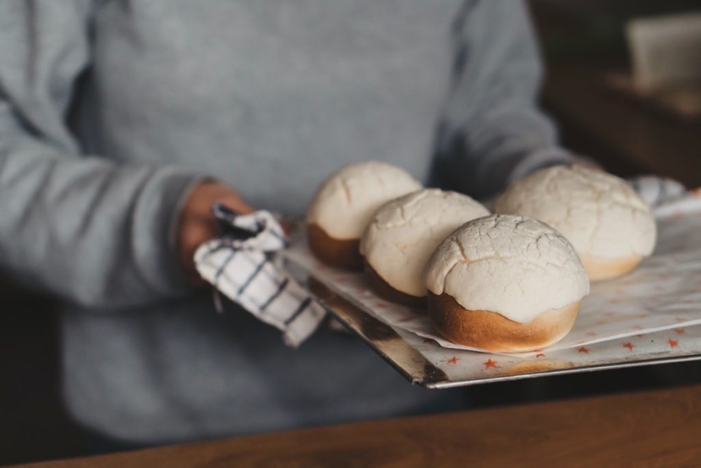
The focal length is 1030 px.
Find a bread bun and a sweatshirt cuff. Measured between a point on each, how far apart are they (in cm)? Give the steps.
Bread bun: pixel (504, 285), depth ≈ 64.9 cm
Sweatshirt cuff: pixel (163, 230), depth ≈ 84.0 cm
Gap across the image ≈ 25.2 cm
Depth gap = 84.0 − 64.9 = 19.1 cm
Distance = √(gap across the image² + depth gap²) = √(25.2² + 19.1²) = 31.6 cm
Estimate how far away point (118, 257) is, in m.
0.876
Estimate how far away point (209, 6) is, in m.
0.910
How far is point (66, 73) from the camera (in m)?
0.906
